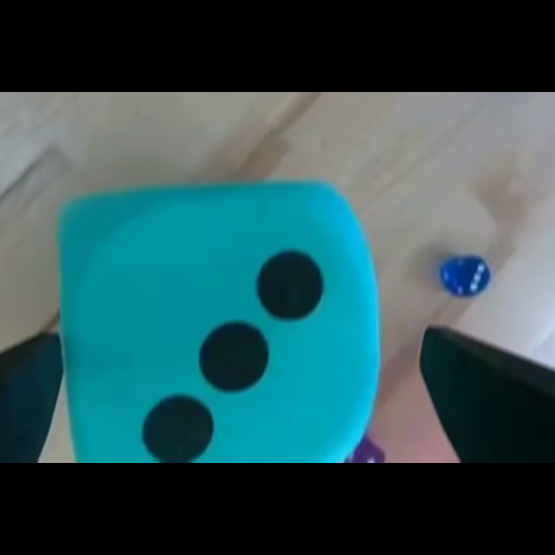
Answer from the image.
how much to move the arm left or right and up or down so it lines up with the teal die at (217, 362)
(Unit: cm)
left: 0.8cm / down: 0.4cm
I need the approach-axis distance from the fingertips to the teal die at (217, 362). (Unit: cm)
0.7cm
